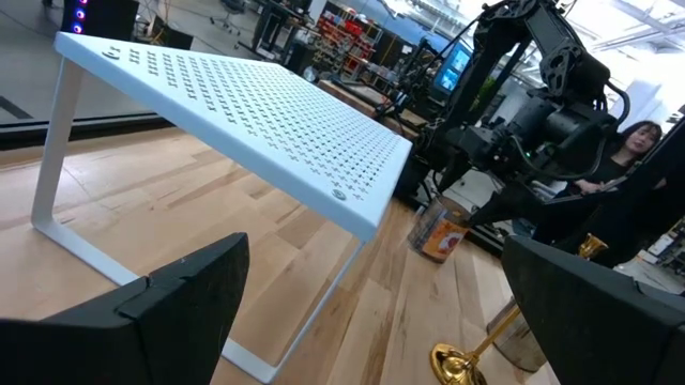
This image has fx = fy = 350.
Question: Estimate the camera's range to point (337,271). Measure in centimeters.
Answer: I'd say 40.4 cm.

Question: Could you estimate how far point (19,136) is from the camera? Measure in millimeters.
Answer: Depth: 342 mm.

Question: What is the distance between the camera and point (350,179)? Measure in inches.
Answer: 9.1 in or so.

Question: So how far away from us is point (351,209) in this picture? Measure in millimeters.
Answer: Around 195 mm.

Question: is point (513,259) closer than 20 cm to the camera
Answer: yes

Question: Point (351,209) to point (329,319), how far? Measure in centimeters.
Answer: Around 17.9 cm, point to point.

